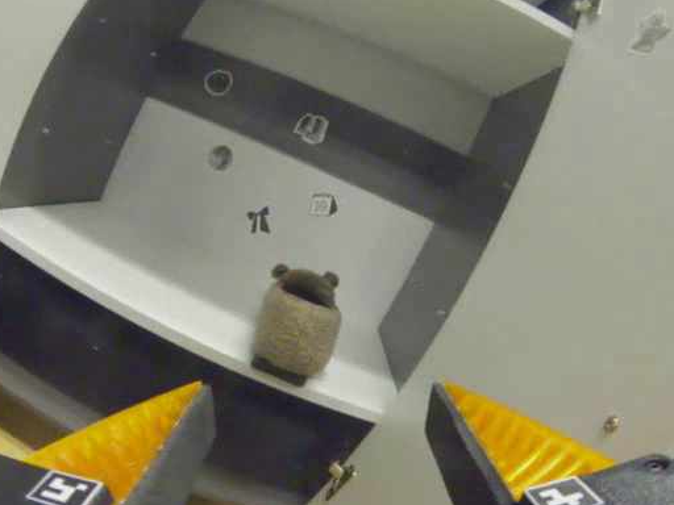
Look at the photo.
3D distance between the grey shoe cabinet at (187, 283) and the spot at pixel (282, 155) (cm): 26
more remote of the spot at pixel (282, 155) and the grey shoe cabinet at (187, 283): spot at pixel (282, 155)
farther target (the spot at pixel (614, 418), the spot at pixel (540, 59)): spot at pixel (540, 59)
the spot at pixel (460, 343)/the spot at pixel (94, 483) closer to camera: spot at pixel (94, 483)
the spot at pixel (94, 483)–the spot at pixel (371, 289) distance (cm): 58
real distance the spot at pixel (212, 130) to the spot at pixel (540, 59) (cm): 47
